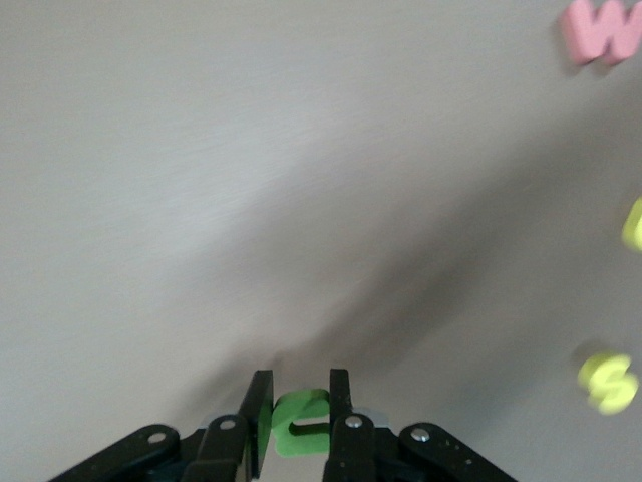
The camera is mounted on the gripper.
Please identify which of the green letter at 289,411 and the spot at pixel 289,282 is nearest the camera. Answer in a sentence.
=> Comparing the green letter at 289,411 and the spot at pixel 289,282, the smaller distance from the camera belongs to the green letter at 289,411.
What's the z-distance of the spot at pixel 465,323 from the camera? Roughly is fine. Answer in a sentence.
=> The spot at pixel 465,323 appears at a camera distance of 18 centimetres.
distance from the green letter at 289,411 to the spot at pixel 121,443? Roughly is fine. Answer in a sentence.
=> The segment joining the green letter at 289,411 and the spot at pixel 121,443 has a length of 6 centimetres.
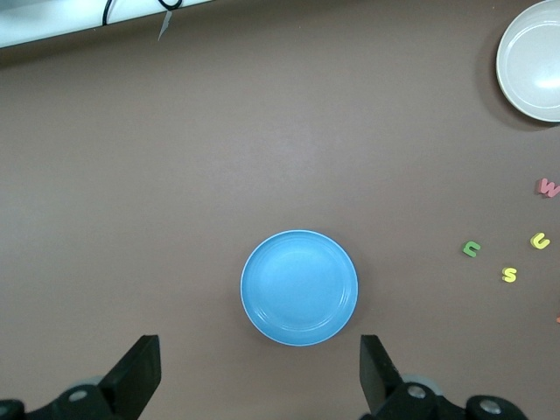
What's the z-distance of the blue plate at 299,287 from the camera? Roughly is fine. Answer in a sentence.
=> The blue plate at 299,287 appears at a camera distance of 59 centimetres.
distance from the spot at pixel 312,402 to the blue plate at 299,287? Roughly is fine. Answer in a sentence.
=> The segment joining the spot at pixel 312,402 and the blue plate at 299,287 has a length of 21 centimetres.
